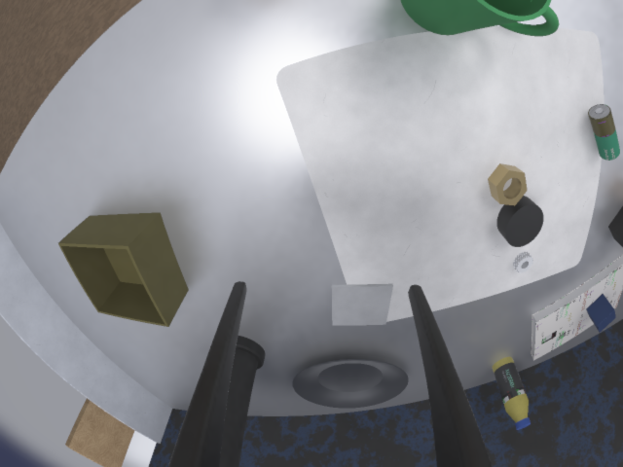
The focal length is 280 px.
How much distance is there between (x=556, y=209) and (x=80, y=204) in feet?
2.162

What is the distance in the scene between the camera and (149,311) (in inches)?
13.00

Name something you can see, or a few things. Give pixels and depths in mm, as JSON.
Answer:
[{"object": "plate", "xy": [350, 382], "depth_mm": 481}, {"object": "bottle", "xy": [512, 391], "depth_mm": 373}, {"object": "gear", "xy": [525, 264], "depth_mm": 302}, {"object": "nut", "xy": [512, 189], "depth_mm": 247}, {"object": "tile", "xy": [360, 304], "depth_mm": 356}, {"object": "bin", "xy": [118, 271], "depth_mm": 370}]

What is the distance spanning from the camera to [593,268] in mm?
303

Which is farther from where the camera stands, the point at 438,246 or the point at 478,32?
the point at 438,246

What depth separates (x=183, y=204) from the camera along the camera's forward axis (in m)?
0.298

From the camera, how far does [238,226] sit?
30.9 cm

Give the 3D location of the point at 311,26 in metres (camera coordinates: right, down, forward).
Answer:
(0.000, -0.178, 0.193)

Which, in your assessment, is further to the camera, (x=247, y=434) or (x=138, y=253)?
(x=247, y=434)

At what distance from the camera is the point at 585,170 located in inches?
8.86

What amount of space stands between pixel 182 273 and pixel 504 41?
474 millimetres

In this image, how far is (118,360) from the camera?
57.5 centimetres

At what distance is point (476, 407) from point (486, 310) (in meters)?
0.307

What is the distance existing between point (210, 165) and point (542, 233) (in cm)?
41.9

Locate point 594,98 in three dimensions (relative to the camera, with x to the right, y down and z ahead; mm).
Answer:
(334, -159, 176)

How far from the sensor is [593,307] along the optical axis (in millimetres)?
317

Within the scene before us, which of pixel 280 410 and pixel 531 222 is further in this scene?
pixel 280 410

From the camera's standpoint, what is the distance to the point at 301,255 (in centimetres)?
32.4
